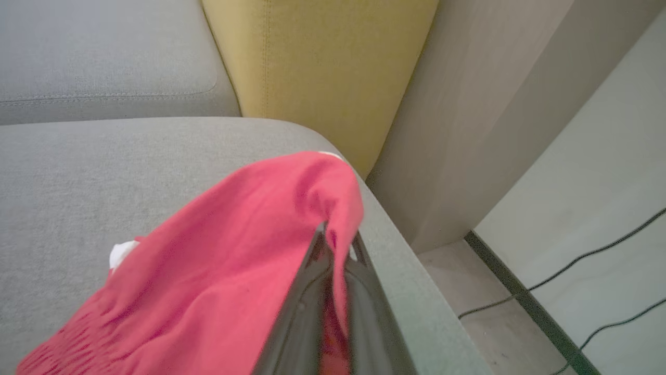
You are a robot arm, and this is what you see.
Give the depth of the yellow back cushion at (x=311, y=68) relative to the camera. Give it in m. 0.389 m.
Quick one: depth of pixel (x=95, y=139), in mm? 245 mm.
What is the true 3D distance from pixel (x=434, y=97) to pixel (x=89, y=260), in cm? 54.0 cm.
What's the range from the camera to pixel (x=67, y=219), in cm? 17.4 cm.
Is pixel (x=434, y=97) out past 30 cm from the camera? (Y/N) Y.
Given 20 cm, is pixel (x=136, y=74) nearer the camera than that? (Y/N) N.
